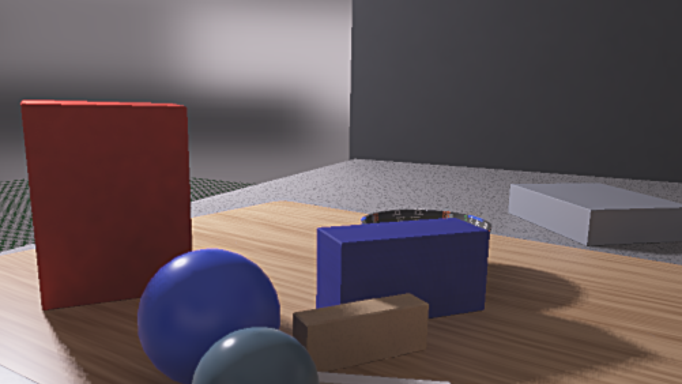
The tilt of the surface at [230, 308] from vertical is 26°.
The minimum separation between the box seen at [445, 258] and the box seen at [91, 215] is 80 mm.
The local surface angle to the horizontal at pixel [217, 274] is 34°.
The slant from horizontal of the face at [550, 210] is 90°.
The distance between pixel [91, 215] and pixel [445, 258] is 194 mm.
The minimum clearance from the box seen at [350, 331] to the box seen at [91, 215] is 118 mm.
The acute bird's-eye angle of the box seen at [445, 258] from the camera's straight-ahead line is 68°.
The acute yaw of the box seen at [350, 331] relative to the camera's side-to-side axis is 26°.
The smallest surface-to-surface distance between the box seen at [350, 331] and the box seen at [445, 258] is 18 mm.
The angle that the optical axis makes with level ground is 10°.
